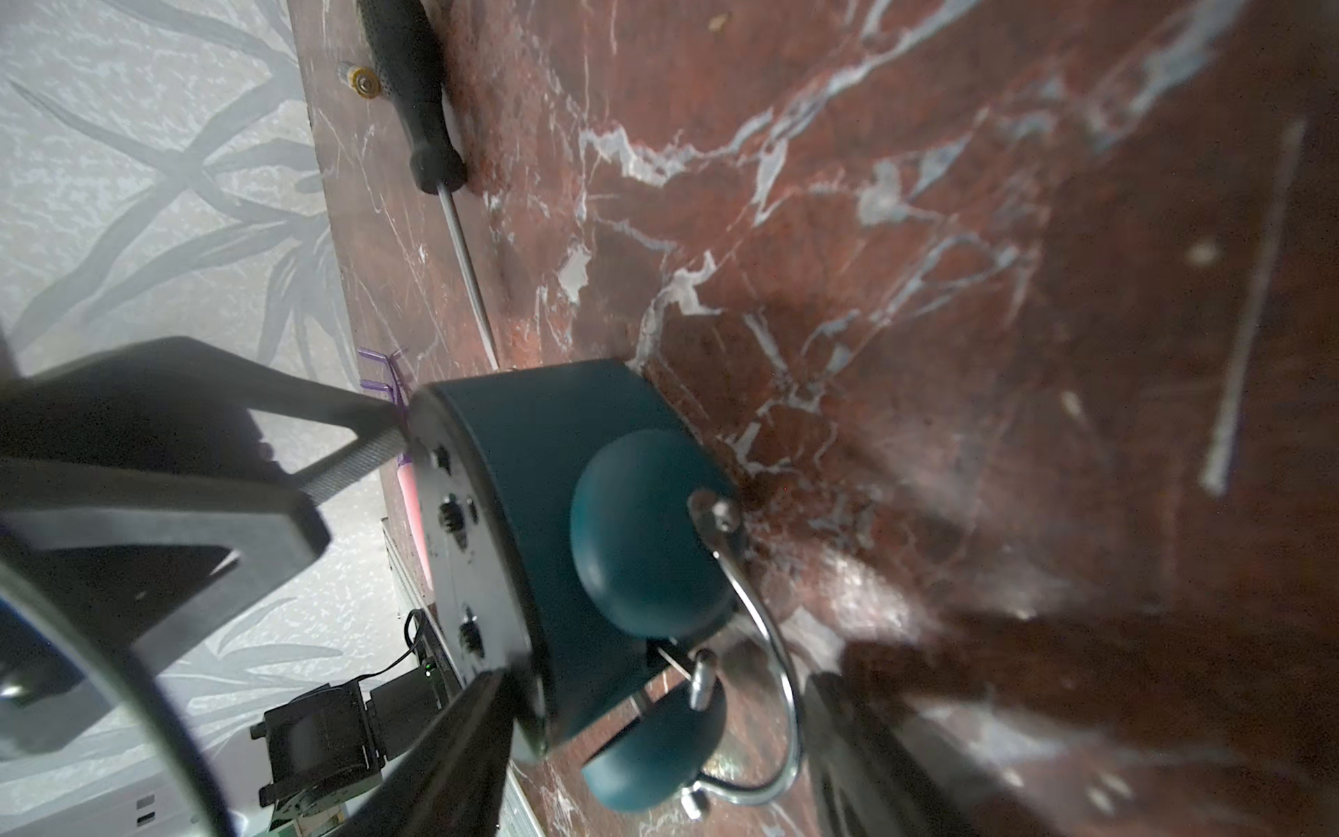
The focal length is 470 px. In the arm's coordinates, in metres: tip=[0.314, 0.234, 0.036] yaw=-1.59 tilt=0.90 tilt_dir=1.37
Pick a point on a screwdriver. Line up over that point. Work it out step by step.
Screwdriver: pixel (415, 86)
Going straight down, the gripper lands at: (657, 689)
Error right in the image ~ -0.170 m
Error up in the image ~ 0.138 m
Image right, in the arm's axes = (cos(yaw), sin(yaw)) = (cos(-1.59), sin(-1.59)) = (-0.019, -1.000)
Image up, in the arm's axes = (-sin(yaw), cos(yaw)) = (1.000, -0.019)
Move = error right * image right + error up * image up = -0.170 * (-0.019, -1.000) + 0.138 * (1.000, -0.019) = (0.141, 0.167) m
New position = tip + move = (0.314, 0.234) + (0.141, 0.167) = (0.455, 0.401) m
Distance to move = sqrt(0.141**2 + 0.167**2) = 0.219 m
Lined up before moving (within 0.02 m)? 0.219 >= 0.02, so no
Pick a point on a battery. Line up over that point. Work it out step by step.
Battery: pixel (359, 80)
Going straight down, the gripper lands at: (657, 689)
Error right in the image ~ -0.294 m
Error up in the image ~ 0.167 m
Image right, in the arm's axes = (cos(yaw), sin(yaw)) = (cos(-1.59), sin(-1.59)) = (-0.019, -1.000)
Image up, in the arm's axes = (-sin(yaw), cos(yaw)) = (1.000, -0.019)
Move = error right * image right + error up * image up = -0.294 * (-0.019, -1.000) + 0.167 * (1.000, -0.019) = (0.173, 0.291) m
New position = tip + move = (0.314, 0.234) + (0.173, 0.291) = (0.487, 0.525) m
Distance to move = sqrt(0.173**2 + 0.291**2) = 0.339 m
Lined up before moving (within 0.02 m)? 0.339 >= 0.02, so no
